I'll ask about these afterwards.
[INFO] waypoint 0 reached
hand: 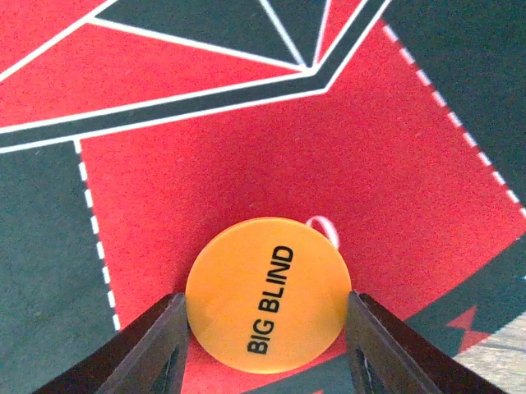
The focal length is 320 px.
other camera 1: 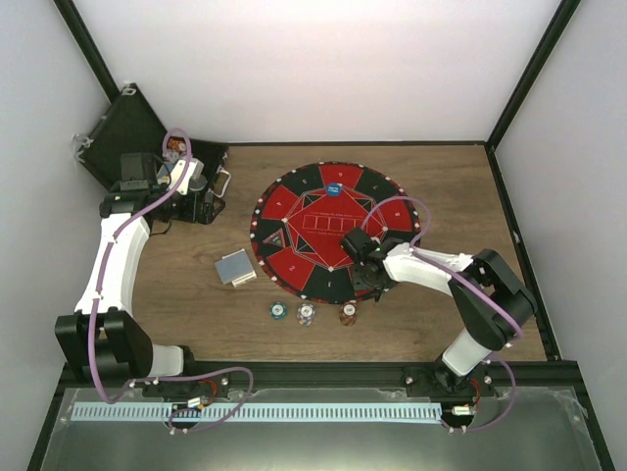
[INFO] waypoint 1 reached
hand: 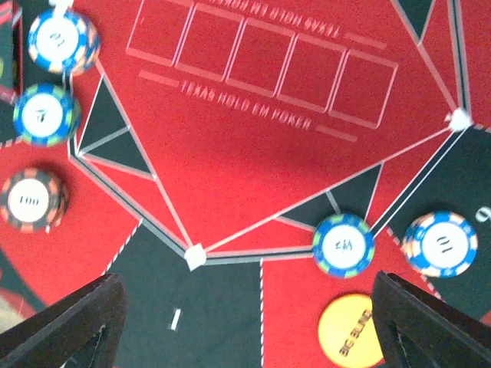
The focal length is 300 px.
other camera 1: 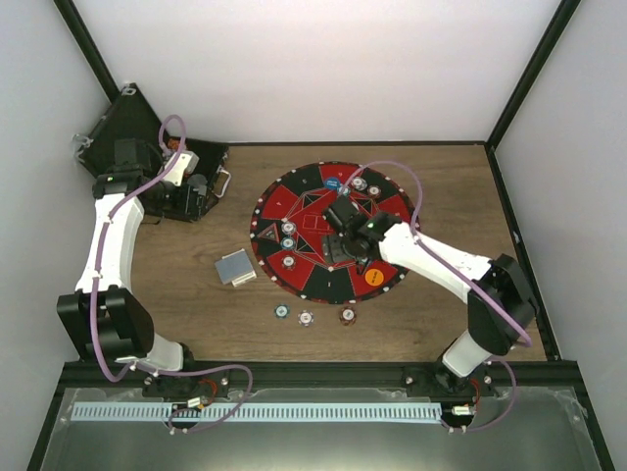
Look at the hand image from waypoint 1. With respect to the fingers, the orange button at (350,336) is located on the right.
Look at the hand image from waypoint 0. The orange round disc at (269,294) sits 1.1 centimetres from the gripper's fingertips.
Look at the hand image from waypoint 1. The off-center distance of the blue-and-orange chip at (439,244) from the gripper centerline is 12.1 centimetres right.
